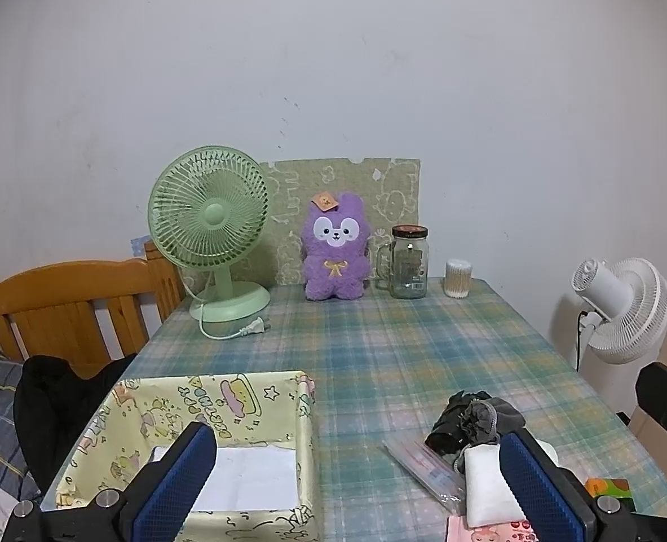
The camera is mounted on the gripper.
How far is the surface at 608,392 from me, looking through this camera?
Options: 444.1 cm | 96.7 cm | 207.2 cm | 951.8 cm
96.7 cm
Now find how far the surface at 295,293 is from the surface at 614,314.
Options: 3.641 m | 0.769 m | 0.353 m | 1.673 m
0.769 m
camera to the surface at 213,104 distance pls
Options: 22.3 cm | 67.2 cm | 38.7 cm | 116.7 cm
67.2 cm
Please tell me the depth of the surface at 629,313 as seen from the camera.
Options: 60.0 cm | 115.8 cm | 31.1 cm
60.0 cm
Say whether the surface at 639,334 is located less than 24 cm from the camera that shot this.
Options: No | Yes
No
